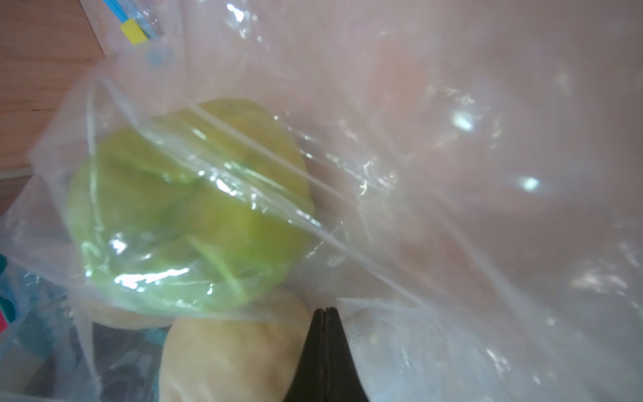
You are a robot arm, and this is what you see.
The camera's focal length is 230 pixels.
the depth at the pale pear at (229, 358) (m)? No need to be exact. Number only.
0.09
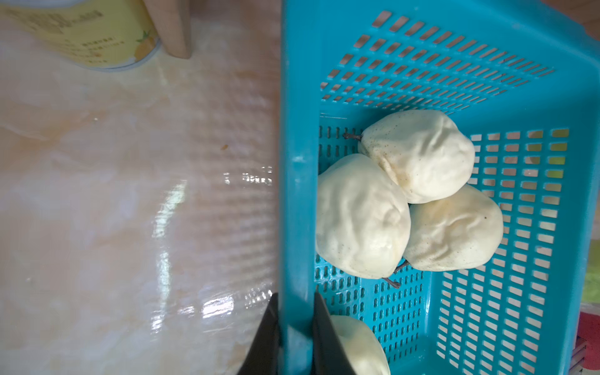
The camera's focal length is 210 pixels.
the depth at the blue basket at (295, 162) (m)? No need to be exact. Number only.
0.07
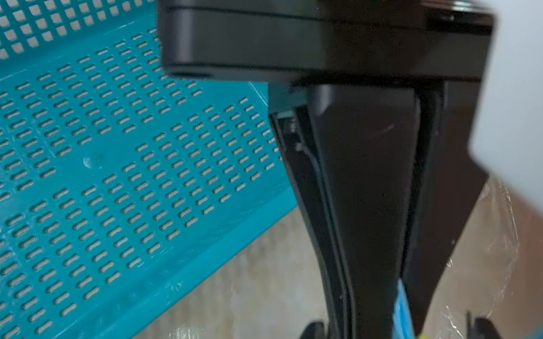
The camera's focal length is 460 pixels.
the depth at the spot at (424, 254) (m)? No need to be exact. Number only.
0.10
